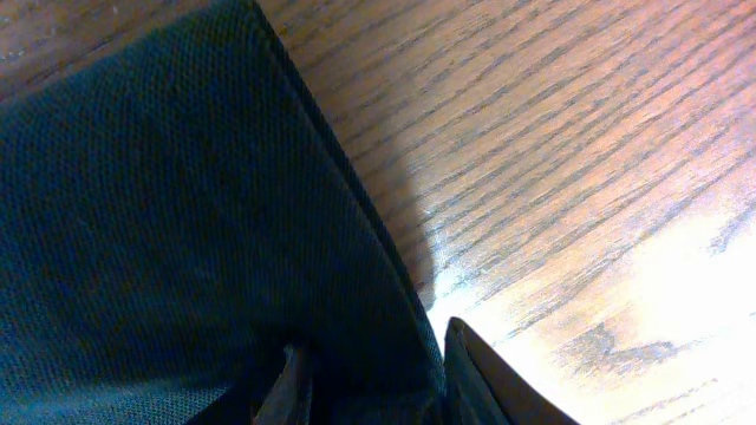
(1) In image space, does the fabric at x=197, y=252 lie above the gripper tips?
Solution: Yes.
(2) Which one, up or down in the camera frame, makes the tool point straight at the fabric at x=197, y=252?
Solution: Up.
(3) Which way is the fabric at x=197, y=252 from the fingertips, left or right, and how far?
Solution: Left 1.5 in.
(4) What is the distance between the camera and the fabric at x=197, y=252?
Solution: 3.3 in.
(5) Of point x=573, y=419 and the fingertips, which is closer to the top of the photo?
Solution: The fingertips.
